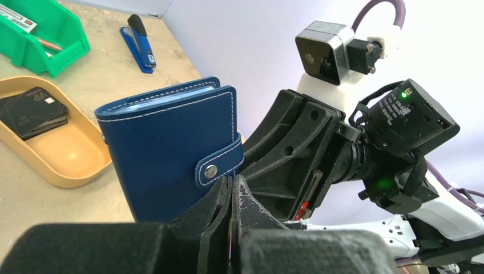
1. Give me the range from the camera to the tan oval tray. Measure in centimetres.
40 cm
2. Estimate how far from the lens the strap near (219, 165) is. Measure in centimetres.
16 cm
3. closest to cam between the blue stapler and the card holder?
The card holder
